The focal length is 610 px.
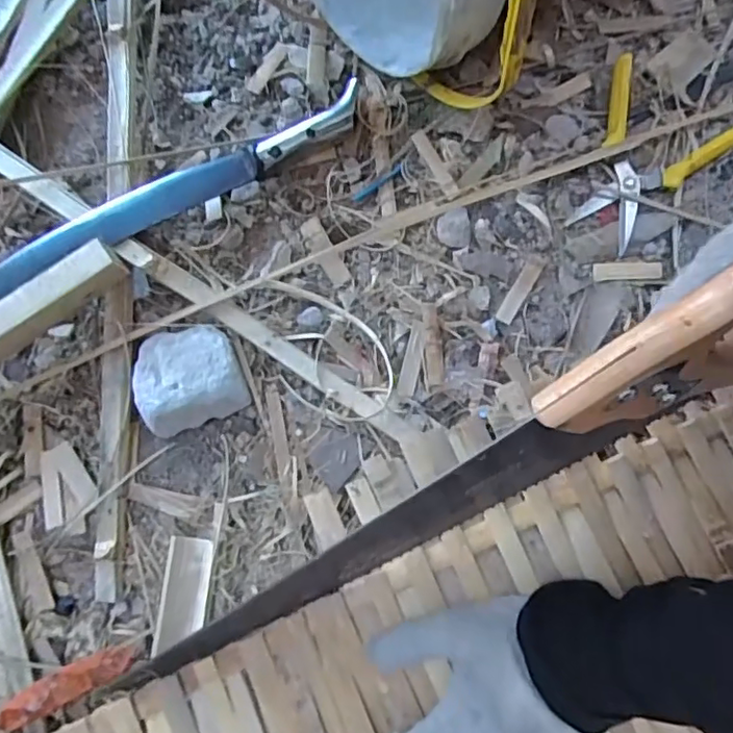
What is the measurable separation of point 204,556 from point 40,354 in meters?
0.251

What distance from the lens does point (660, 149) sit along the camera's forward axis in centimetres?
55.9

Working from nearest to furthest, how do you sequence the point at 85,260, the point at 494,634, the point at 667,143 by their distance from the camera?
1. the point at 494,634
2. the point at 85,260
3. the point at 667,143

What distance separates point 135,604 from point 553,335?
0.428m

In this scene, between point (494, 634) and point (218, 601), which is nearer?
point (494, 634)

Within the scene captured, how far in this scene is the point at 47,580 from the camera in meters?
0.516

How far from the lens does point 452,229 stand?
558 mm

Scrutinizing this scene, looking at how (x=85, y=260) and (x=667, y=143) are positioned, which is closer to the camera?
(x=85, y=260)

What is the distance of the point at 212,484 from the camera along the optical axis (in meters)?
0.535

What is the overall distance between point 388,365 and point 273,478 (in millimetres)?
140

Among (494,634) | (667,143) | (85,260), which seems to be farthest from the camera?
(667,143)

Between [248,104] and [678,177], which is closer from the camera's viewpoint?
[678,177]

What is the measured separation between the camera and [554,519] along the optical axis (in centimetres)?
43.0

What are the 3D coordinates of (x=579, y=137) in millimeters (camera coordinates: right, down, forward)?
(199, -213, 566)

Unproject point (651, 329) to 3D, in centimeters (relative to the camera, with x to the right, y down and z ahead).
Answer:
(13.3, -1.7, 28.6)

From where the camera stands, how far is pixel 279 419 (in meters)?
0.536

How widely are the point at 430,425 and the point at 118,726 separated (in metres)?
0.320

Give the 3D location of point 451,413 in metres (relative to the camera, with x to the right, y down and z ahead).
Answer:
(0.074, 0.041, 0.534)

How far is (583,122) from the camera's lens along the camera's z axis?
569mm

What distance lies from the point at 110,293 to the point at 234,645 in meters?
0.318

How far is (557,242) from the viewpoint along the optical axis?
1.821 ft

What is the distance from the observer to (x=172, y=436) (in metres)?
0.533

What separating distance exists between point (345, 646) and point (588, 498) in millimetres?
198
